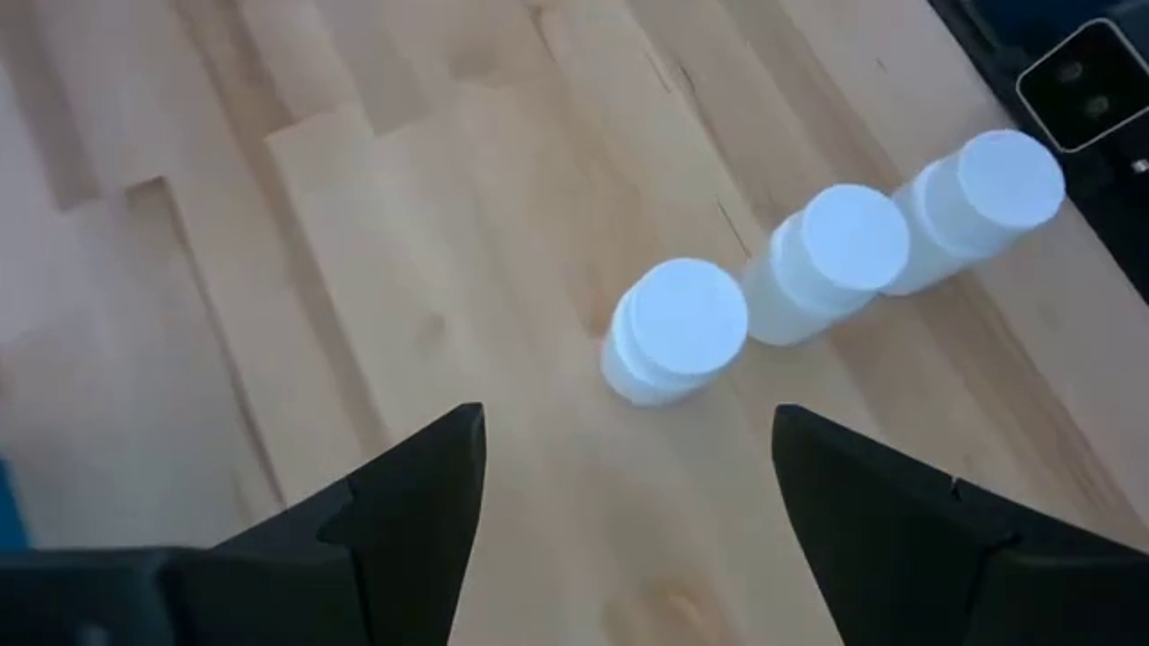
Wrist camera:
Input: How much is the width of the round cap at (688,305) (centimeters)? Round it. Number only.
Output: 4
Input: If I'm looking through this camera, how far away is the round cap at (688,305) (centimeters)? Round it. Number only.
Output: 18
